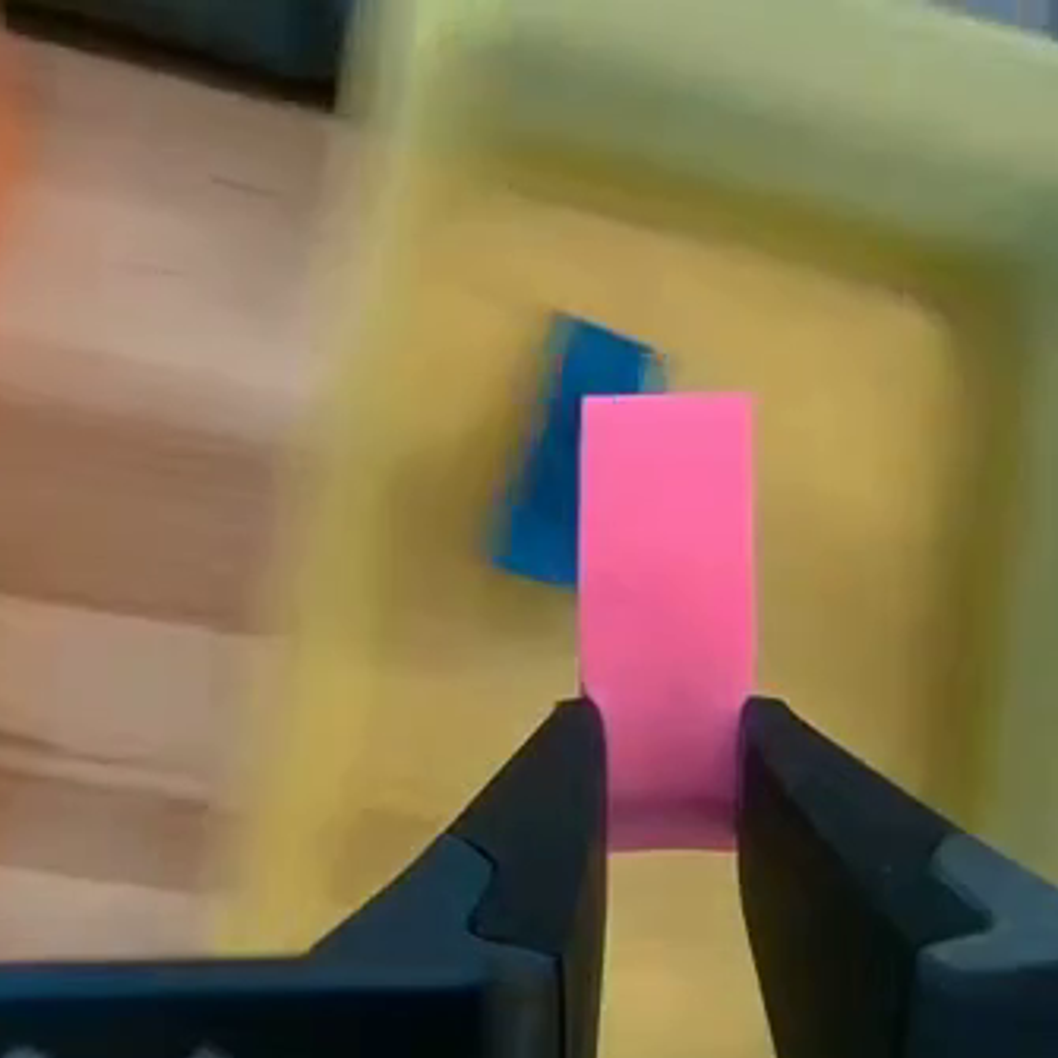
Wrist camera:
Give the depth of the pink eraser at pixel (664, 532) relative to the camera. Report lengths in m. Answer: 0.100 metres
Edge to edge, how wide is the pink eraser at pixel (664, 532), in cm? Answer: 1.7 centimetres
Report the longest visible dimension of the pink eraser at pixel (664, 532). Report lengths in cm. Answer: 4.4 centimetres
